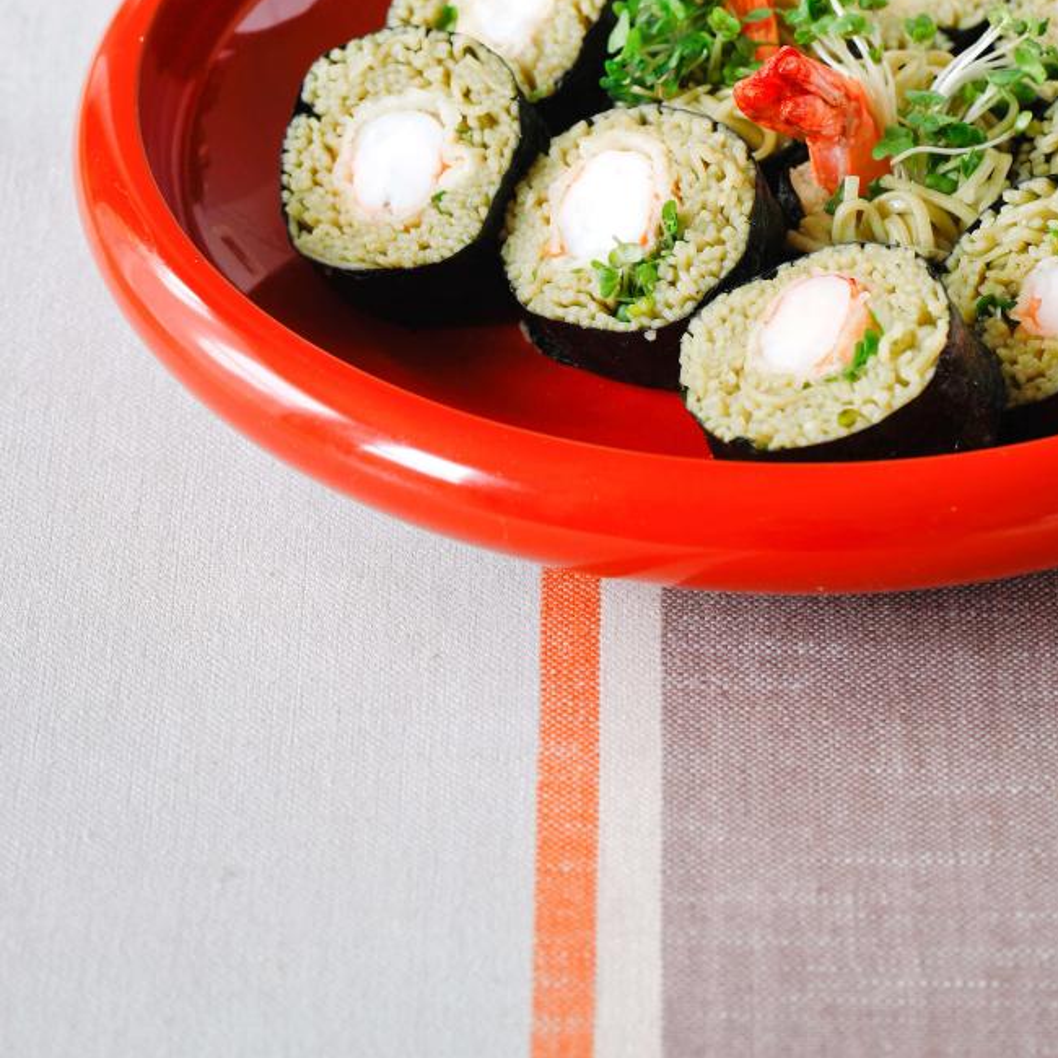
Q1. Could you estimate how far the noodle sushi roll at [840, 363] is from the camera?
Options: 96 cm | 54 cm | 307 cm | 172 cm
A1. 54 cm

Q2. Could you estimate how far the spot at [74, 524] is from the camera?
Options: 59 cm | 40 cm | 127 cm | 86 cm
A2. 59 cm

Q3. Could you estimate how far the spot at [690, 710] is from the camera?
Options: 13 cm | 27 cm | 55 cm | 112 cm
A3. 55 cm

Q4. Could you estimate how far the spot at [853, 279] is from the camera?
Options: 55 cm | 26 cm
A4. 55 cm

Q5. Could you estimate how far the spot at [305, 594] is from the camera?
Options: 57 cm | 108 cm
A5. 57 cm

